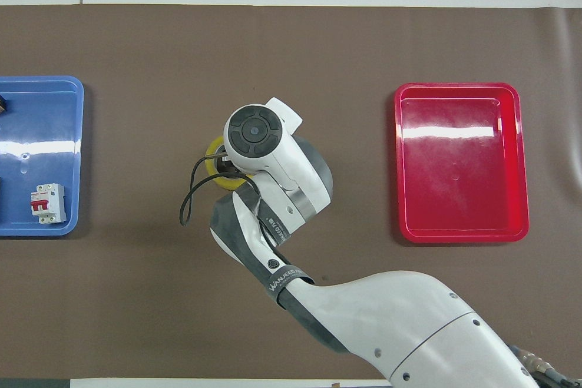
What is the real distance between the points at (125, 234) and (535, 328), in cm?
85.9
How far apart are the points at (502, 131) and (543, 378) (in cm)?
60.8
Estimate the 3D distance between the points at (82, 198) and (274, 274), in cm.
52.5
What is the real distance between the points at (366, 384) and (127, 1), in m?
0.961
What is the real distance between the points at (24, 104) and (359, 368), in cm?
89.6
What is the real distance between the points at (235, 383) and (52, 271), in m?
0.440
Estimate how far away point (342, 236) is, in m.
0.844
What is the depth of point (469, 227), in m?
0.843
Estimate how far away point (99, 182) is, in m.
0.853
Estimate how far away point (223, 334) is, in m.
0.820
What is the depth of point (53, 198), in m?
0.795
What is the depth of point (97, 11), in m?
0.892
